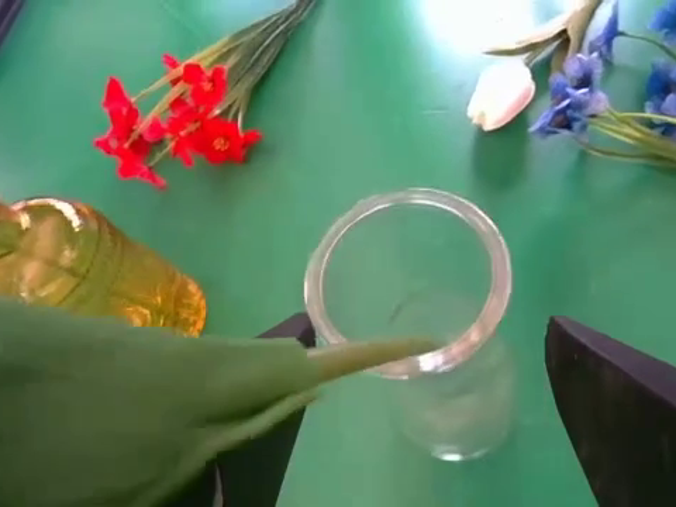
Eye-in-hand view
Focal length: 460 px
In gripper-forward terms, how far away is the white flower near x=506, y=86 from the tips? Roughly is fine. About 22 centimeters, forward only.
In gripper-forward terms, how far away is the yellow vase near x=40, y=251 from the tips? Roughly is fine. About 8 centimeters, forward only.
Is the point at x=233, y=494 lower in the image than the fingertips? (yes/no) Yes.
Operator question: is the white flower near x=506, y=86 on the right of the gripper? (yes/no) yes
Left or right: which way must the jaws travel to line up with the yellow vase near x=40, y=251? Left, judging by the image.
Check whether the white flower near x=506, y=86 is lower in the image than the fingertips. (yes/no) No.
